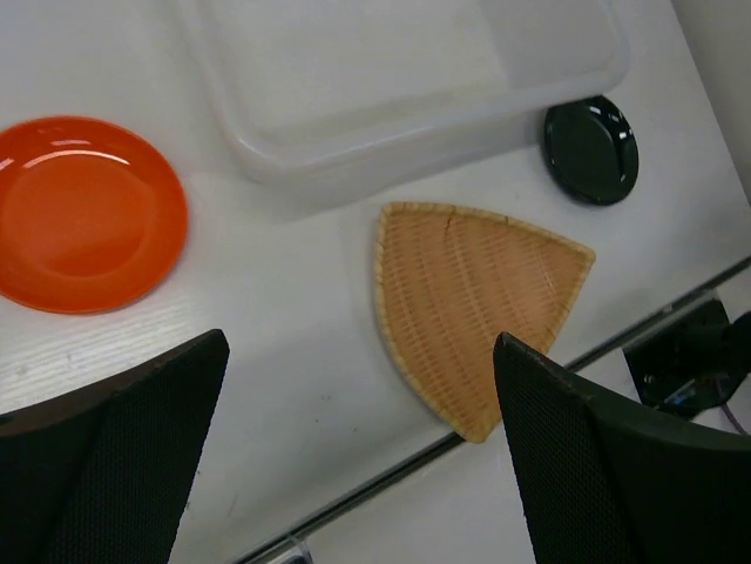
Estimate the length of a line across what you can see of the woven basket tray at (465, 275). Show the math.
Actual span ≈ 18.9 cm
Edges: (415, 389), (498, 215)
Span in pixels = √((498 - 415)² + (389 - 215)²) = 193 px
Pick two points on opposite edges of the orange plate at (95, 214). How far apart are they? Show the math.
Actual span ≈ 14.7 cm
Edges: (93, 120), (93, 310)
Span in pixels = 310 - 120 = 190 px
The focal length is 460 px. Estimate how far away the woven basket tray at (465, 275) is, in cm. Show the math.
Distance = focal length × actual span / span in pixels = 460 × 18.9 / 193 = 45.0 cm
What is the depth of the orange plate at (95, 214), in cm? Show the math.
Distance = focal length × actual span / span in pixels = 460 × 14.7 / 190 = 35.6 cm
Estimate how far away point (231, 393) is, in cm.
37.6
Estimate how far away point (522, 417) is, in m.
0.12
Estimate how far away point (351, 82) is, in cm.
45.8
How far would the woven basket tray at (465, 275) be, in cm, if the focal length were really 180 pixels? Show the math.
Distance = focal length × actual span / span in pixels = 180 × 18.9 / 193 = 17.6 cm
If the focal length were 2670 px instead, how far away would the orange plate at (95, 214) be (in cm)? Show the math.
Distance = focal length × actual span / span in pixels = 2670 × 14.7 / 190 = 206.6 cm
